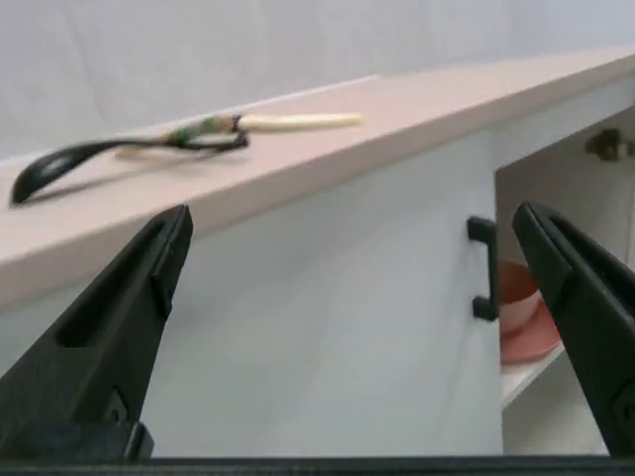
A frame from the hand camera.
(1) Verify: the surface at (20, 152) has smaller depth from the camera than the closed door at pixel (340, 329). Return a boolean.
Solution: false
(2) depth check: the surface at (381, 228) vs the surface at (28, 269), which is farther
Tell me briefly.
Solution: Looks like the surface at (381, 228).
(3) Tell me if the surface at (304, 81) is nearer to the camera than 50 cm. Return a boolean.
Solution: false
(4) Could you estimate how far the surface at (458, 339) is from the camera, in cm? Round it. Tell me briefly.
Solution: 35 cm or so.
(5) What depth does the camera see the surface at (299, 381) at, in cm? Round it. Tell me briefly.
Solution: Roughly 25 cm.
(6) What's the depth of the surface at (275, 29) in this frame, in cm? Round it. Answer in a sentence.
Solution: Its depth is about 77 cm.
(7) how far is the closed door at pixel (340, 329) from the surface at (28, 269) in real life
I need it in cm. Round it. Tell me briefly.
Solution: ~17 cm
